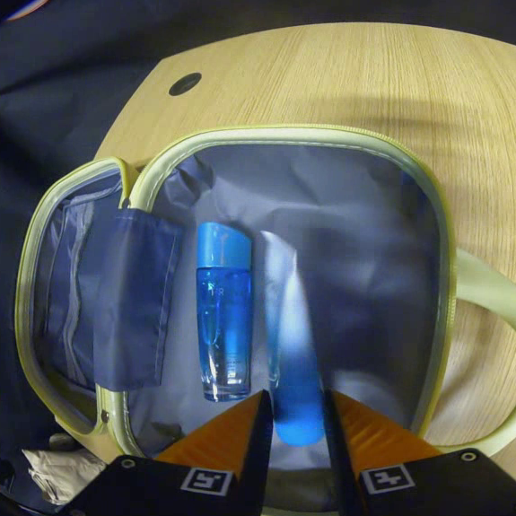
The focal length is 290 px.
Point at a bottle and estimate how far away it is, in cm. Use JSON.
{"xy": [223, 308], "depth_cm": 19.7}
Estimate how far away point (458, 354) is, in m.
0.178
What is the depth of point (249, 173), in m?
0.205
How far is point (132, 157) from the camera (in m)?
0.327
